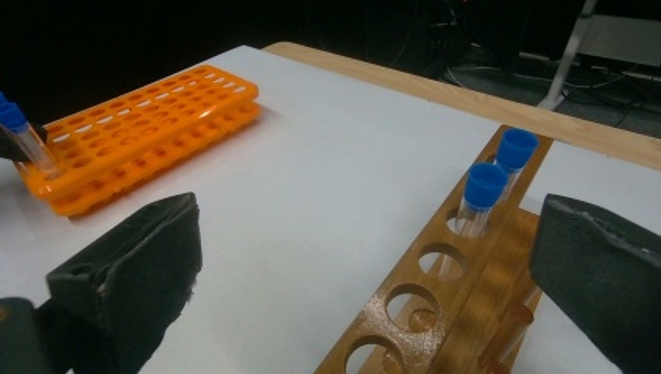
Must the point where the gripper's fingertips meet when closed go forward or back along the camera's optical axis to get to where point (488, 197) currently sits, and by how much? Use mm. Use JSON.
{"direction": "forward", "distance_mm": 34}

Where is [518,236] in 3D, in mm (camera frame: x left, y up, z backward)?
(-143, -38, -256)

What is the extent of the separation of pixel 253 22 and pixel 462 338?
1484 mm

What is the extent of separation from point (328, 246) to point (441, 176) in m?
0.137

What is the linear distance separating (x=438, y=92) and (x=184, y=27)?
1.006 metres

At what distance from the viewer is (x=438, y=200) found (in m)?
0.310

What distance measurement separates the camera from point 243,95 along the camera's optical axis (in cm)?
39.3

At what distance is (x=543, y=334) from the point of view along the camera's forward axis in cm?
21.5

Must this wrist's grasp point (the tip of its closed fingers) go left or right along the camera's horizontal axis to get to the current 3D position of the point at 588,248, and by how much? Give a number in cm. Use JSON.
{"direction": "right", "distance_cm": 4.3}

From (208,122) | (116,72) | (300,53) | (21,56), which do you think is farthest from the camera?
(116,72)

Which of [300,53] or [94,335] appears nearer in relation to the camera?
[94,335]

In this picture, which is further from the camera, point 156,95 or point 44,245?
point 156,95

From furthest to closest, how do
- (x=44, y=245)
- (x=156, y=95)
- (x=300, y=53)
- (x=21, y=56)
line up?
(x=21, y=56) > (x=300, y=53) > (x=156, y=95) > (x=44, y=245)

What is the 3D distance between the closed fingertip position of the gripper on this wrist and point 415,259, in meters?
0.068

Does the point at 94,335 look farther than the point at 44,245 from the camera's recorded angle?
No

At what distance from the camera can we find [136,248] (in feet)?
0.203

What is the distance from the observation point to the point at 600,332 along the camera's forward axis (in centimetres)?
6.6

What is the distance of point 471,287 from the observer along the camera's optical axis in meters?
0.152

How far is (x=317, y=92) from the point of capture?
48.5 cm

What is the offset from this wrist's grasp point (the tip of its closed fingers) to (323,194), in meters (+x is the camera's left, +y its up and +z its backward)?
(0.015, -0.001, -0.215)

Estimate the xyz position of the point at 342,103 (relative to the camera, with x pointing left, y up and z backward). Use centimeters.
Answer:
(-1.6, 11.1, -45.4)

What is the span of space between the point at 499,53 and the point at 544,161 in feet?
5.147

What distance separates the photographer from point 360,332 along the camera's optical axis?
5.52 inches

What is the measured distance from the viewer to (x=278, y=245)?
0.285 metres

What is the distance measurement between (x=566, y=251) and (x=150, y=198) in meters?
0.354

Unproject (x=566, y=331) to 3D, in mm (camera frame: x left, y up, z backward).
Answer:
(-151, -92, -215)

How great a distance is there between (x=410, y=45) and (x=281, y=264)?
1.510 meters
